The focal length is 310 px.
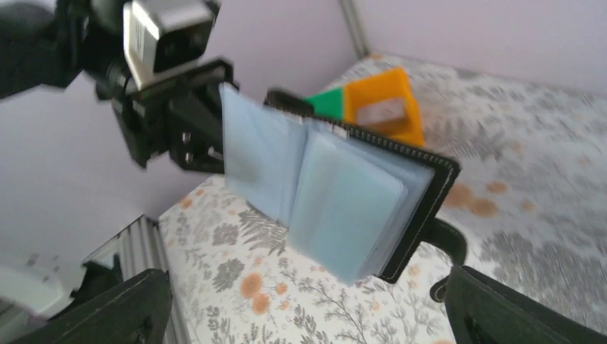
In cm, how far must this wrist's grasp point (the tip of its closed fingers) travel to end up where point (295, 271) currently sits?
39.7

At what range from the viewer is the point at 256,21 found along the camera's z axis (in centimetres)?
69.3

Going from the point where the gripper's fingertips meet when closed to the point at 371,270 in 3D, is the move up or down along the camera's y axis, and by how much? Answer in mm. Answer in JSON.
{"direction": "down", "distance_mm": 25}

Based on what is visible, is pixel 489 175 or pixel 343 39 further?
pixel 343 39

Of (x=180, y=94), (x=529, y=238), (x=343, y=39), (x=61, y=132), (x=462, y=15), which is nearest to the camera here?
(x=180, y=94)

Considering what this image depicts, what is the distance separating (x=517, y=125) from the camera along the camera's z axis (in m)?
0.483

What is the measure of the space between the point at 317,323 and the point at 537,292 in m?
0.258

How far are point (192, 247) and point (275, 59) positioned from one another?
477 mm

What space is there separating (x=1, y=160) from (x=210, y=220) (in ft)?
1.318

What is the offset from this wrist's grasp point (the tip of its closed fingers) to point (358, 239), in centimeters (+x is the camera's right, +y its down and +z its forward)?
(2.8, 0.2, 7.8)

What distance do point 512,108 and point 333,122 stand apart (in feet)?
1.597

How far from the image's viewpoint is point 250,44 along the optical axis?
0.708 m

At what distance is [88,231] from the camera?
71.5cm

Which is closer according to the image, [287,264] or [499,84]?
[287,264]

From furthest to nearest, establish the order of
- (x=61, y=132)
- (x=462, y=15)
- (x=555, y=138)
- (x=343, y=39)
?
1. (x=343, y=39)
2. (x=61, y=132)
3. (x=462, y=15)
4. (x=555, y=138)

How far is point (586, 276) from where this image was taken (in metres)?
0.320

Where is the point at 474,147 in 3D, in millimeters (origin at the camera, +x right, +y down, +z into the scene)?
(272, -43, 489)

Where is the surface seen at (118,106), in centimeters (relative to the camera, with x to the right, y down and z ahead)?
(-12.6, -4.6, 20.6)

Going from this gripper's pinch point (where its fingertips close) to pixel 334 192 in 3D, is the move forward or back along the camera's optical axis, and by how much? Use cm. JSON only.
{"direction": "forward", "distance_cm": 7.3}

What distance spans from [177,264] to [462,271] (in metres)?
0.606

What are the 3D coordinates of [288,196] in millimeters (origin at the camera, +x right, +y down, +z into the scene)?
(-11, 14, 200)

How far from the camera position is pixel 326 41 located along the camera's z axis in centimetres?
80.2

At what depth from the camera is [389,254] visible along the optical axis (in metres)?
0.181

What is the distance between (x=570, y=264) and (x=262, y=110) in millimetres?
379

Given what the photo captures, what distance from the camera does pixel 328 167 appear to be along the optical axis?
0.164 m

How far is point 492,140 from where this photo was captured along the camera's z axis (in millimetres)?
484

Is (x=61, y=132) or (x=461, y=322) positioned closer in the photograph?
(x=461, y=322)
